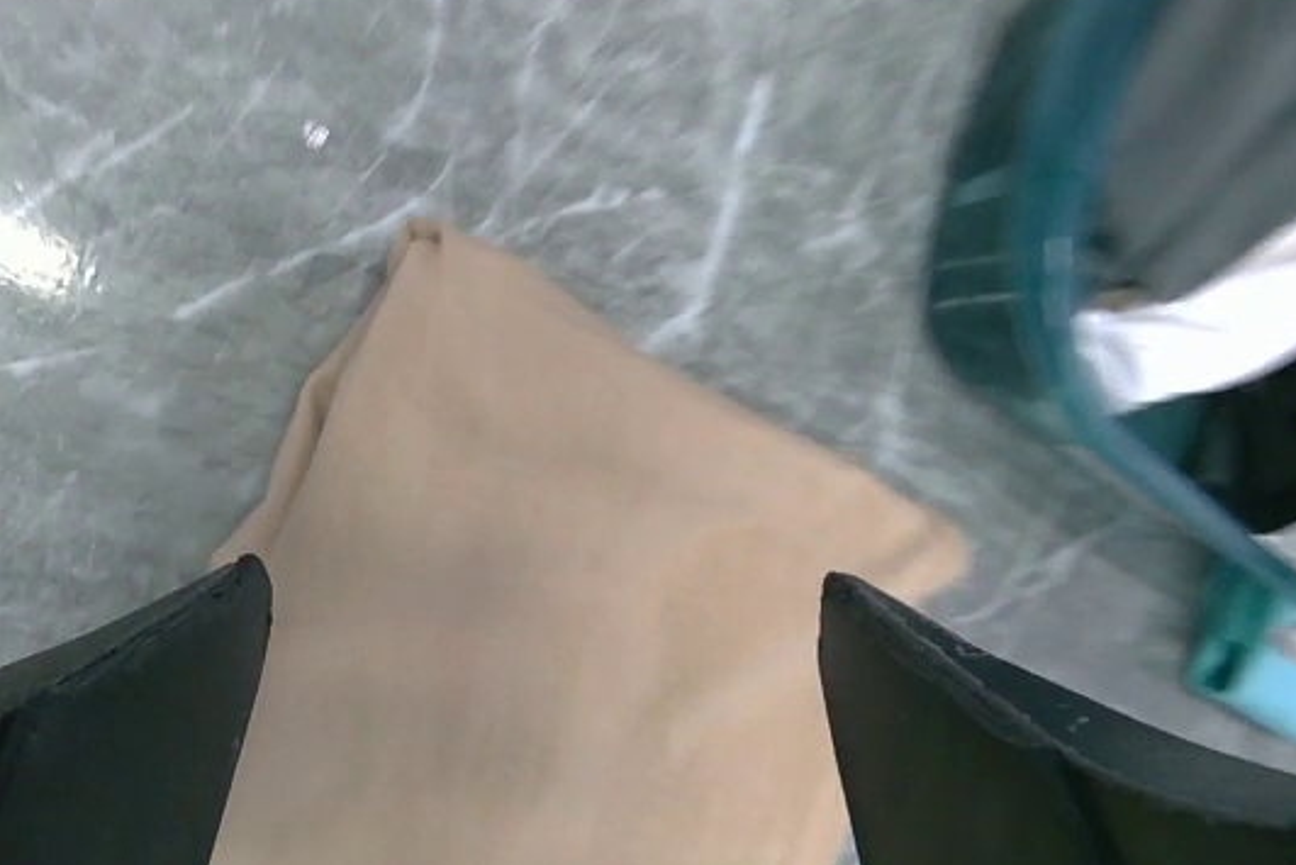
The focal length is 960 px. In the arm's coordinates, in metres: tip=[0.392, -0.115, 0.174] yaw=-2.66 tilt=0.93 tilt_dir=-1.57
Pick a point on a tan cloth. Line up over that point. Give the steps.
Tan cloth: pixel (537, 797)
Going straight down, the gripper lands at: (297, 498)
Offset right in the image ≈ 0.076 m
Offset up in the image ≈ -0.103 m
Image right, in the arm's axes = (cos(yaw), sin(yaw)) = (cos(-2.66), sin(-2.66)) = (-0.886, -0.463)
Image up, in the arm's axes = (-sin(yaw), cos(yaw)) = (0.463, -0.886)
Move = offset right * image right + offset up * image up = 0.076 * (-0.886, -0.463) + (-0.103) * (0.463, -0.886) = (-0.115, 0.056) m
Goal = tip + move = (0.392, -0.115) + (-0.115, 0.056) = (0.277, -0.059) m
Distance to move = sqrt((-0.115)^2 + 0.056^2) = 0.128 m
Already lined up (within 0.02 m)? 0.128 >= 0.02, so no
